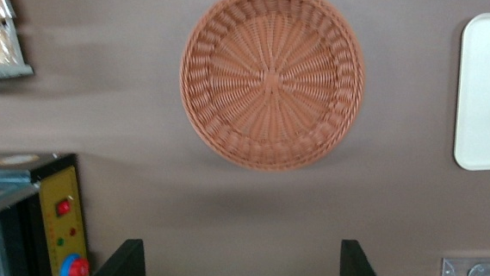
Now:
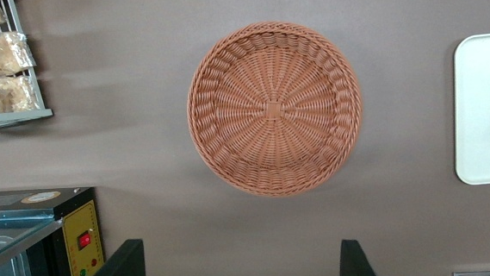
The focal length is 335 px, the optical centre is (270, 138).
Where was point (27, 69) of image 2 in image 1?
[5, 20]
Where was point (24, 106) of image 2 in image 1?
[1, 60]
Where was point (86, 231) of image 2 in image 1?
[65, 198]
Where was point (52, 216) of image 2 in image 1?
[28, 179]
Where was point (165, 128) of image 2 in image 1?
[155, 94]
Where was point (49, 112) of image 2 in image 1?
[29, 69]
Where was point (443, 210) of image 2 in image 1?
[438, 195]
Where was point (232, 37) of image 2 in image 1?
out of view
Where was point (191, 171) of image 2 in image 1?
[180, 141]
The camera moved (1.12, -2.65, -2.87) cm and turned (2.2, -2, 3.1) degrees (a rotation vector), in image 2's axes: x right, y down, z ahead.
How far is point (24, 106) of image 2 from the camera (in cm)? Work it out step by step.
Match in image 1: (1, 60)
Lens distortion: small
Without the rotation = (1, 60) rotated by (-2.2, 2, -3.1) degrees = (18, 89)
Shift in y = 89 - 106 = -17 px
Pixels from centre = 89 - 138 = -49 px
Depth = (focal length * move down - pixels from centre * move ahead) / shift = (335 * (-2.65) - (-49) * (-2.87)) / (-17) = (-887.75 - 140.63) / (-17) = -1028.38 / (-17) = 60.5 cm
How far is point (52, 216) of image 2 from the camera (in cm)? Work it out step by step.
Match in image 1: (28, 179)
Lens distortion: small
Without the rotation = (28, 179) rotated by (-2.2, 2, -3.1) degrees = (47, 203)
Shift in y = 203 - 216 = -13 px
Pixels from centre = 203 - 138 = 65 px
Depth = (focal length * move down - pixels from centre * move ahead) / shift = (335 * (-2.65) - 65 * (-2.87)) / (-13) = (-887.75 - (-186.55)) / (-13) = -701.2 / (-13) = 53.9 cm
